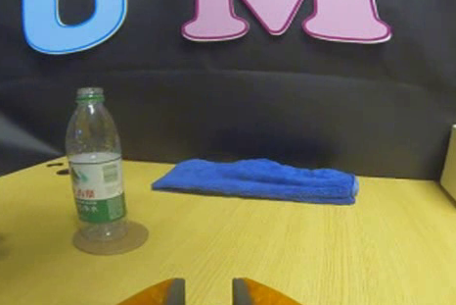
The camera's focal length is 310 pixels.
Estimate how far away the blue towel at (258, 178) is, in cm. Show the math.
Physical size ~ 36.9 cm
Endpoints: (169, 171), (357, 186)
Size in pixels = sqrt((357 - 169)**2 + (186 - 171)**2) = 189 px
Depth = focal length * physical size / size in pixels = 310 * 36.9 / 189 = 60.5 cm
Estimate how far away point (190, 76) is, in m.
0.600
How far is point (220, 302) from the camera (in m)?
0.280
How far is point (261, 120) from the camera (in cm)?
60.3
